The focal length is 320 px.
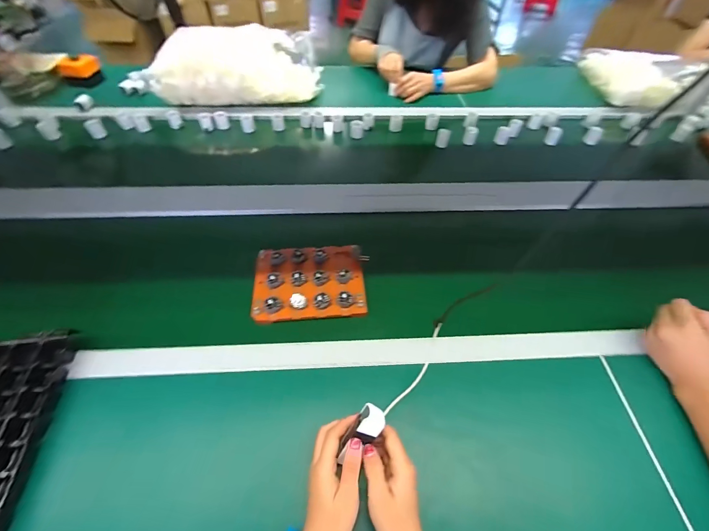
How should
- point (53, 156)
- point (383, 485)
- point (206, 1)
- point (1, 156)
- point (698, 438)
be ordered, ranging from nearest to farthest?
point (383, 485)
point (698, 438)
point (1, 156)
point (53, 156)
point (206, 1)

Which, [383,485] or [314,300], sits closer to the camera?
[383,485]

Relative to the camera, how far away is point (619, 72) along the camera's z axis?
97.3 cm

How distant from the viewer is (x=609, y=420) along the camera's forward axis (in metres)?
0.465

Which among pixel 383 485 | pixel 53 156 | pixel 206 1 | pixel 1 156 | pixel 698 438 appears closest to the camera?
pixel 383 485

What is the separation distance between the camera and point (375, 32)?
3.471ft

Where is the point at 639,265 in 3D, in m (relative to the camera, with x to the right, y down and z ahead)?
(0.759, 0.000, 0.858)

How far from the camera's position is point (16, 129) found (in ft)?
2.760

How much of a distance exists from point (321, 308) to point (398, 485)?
10.72 inches

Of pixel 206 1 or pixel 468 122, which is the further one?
pixel 206 1

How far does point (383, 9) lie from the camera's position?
3.302 ft

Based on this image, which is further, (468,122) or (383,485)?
(468,122)

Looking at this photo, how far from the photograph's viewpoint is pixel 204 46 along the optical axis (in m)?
0.810

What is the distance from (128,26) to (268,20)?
2.880ft

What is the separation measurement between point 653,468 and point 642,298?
0.597 m

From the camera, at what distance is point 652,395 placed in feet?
1.497

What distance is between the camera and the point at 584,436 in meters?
0.473

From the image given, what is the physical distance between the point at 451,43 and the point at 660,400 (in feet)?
3.536

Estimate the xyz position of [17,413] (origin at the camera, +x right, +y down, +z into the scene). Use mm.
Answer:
(-430, 189, 409)

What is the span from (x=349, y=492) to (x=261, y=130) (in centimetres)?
86.4

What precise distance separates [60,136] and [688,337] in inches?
52.10

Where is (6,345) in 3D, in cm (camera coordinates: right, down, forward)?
(-49.0, 11.3, 45.2)

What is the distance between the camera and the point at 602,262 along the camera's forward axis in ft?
2.851
